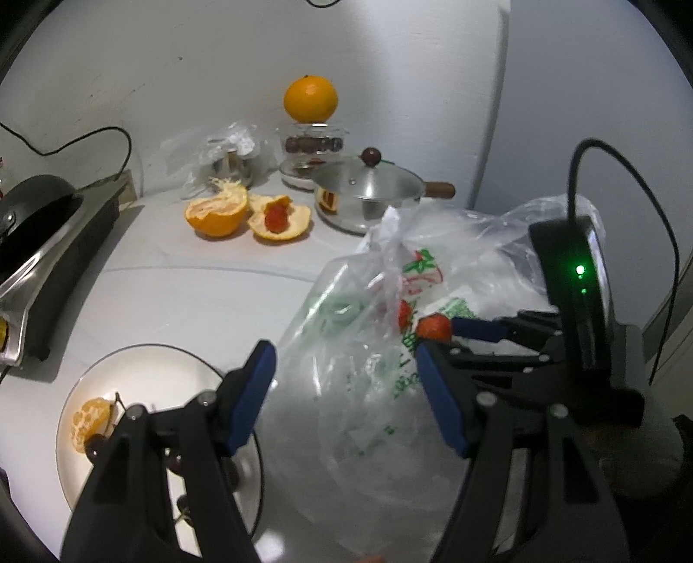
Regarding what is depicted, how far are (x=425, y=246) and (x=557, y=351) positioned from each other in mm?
136

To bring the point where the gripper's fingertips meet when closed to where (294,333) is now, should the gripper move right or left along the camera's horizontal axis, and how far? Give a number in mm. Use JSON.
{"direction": "left", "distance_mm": 32}

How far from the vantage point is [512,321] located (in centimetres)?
18.3

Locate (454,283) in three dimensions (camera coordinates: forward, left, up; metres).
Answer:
(0.281, -0.124, -0.003)

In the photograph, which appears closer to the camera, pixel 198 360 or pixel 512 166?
pixel 198 360

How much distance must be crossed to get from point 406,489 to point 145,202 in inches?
25.24

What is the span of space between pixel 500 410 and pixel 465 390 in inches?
0.62

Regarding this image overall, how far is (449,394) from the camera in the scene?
7.9 centimetres

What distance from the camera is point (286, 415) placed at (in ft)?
0.56

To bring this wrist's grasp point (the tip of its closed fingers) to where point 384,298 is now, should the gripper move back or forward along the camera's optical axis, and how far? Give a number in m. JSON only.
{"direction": "forward", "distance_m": 0.049}

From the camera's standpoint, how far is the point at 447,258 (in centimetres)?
22.7

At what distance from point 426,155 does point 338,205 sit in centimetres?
47.5

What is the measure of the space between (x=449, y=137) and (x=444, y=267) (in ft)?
2.04

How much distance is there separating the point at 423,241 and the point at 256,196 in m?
0.30

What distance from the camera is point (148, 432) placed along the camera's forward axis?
5.5cm

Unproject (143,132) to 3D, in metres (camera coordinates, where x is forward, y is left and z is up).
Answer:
(0.375, 0.428, 0.315)

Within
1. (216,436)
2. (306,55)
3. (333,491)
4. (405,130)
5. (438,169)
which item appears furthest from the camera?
(438,169)

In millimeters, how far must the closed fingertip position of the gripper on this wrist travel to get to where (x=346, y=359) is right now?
41

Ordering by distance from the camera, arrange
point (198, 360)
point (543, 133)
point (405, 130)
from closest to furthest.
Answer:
1. point (198, 360)
2. point (543, 133)
3. point (405, 130)

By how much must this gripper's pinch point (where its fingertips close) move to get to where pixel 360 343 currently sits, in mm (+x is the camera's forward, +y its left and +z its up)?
(43, -11, -8)

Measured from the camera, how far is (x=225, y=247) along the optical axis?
1.067 feet

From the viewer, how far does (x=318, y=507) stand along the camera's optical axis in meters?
0.12

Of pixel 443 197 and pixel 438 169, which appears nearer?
pixel 443 197

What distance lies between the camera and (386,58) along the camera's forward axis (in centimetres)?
45.1

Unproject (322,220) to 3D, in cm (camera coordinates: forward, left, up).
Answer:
(38.7, 3.2, 8.9)

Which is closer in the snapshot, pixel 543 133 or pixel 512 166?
pixel 543 133

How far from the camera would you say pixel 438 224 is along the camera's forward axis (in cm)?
21.1
